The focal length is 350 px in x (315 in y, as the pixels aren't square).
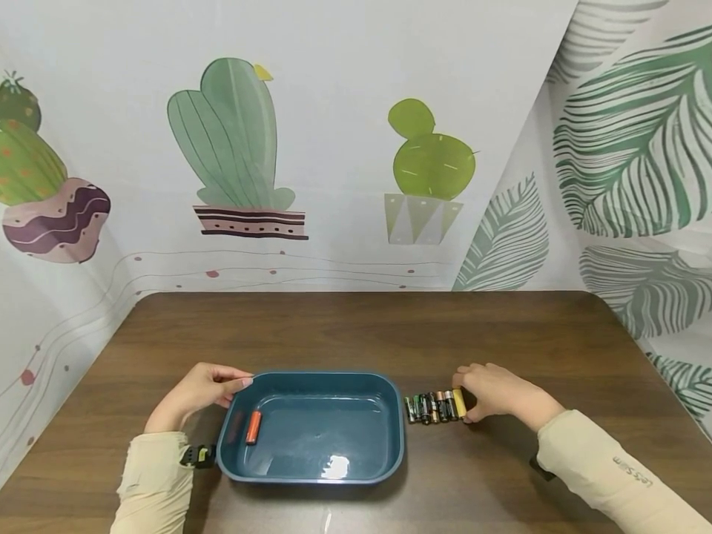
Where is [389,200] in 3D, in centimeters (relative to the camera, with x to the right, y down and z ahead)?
(5.5, -12.1, 56.9)

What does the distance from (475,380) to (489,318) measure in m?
0.25

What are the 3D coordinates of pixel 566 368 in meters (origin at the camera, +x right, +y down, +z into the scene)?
(0.361, 0.193, 0.587)

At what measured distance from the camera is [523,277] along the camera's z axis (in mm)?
717

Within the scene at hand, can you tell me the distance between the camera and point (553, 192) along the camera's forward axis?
0.57m

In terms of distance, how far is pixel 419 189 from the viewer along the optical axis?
548mm

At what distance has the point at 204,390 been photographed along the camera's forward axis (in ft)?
1.52

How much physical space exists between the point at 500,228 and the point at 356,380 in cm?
38.1

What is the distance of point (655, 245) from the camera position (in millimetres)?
476

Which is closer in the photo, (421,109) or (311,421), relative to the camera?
(421,109)

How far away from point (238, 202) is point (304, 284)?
24.6 cm

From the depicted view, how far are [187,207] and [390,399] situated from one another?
0.49 metres

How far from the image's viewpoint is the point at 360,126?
47.7 cm

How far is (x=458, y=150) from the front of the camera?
1.604 ft

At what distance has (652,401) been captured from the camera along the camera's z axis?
0.53 metres

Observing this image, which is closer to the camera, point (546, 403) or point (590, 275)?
point (546, 403)

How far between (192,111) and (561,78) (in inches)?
18.72

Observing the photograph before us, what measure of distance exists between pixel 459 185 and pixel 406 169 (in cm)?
8.6

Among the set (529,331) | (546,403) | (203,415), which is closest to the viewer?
(546,403)

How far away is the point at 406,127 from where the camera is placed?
47.6 cm

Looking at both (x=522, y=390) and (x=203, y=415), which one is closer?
(x=522, y=390)

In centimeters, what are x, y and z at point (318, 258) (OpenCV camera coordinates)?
(-7.4, -1.8, 68.4)

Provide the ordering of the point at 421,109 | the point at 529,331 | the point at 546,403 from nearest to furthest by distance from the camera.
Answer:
1. the point at 546,403
2. the point at 421,109
3. the point at 529,331
